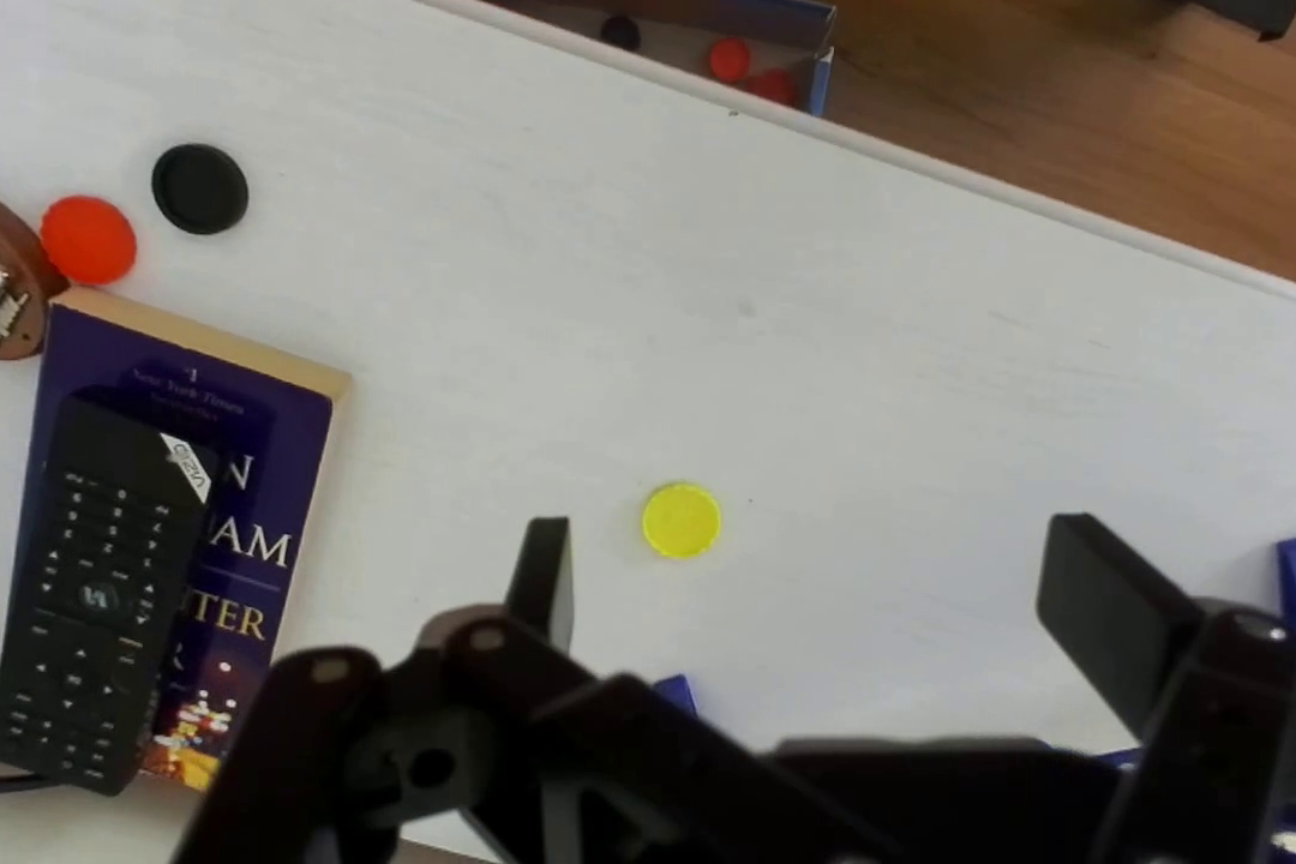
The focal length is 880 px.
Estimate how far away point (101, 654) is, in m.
0.322
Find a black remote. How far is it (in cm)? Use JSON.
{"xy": [102, 588], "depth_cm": 31.3}
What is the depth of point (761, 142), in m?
0.314
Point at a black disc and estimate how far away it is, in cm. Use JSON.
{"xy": [199, 189], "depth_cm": 31.7}
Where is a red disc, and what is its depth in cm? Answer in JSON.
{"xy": [88, 239], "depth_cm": 32.2}
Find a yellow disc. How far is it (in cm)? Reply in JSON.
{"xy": [681, 520], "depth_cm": 35.7}
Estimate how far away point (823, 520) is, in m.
0.360
